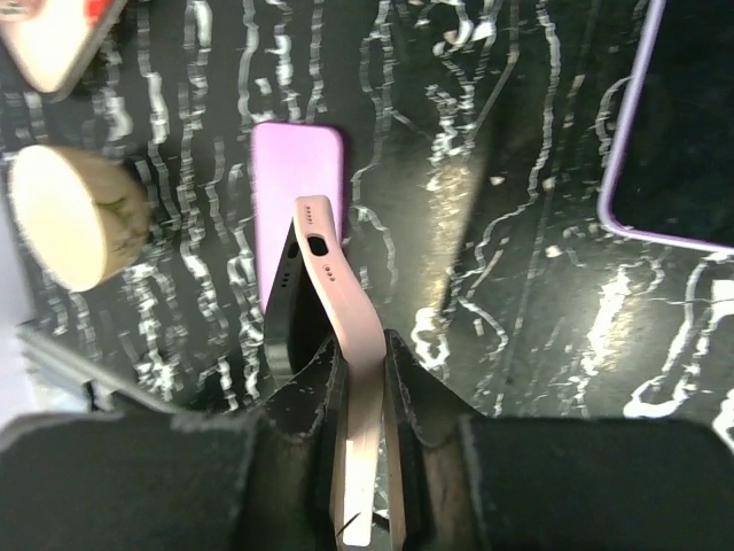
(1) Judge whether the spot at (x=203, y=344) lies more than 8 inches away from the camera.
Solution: yep
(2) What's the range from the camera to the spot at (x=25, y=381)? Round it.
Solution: Maybe 65 centimetres.
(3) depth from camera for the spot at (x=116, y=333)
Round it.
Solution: Estimated at 49 centimetres.
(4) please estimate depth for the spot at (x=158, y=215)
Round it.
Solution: Looks like 39 centimetres.
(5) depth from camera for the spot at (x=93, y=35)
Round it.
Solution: I'd say 34 centimetres.
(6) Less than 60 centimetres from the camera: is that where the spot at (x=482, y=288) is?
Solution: yep
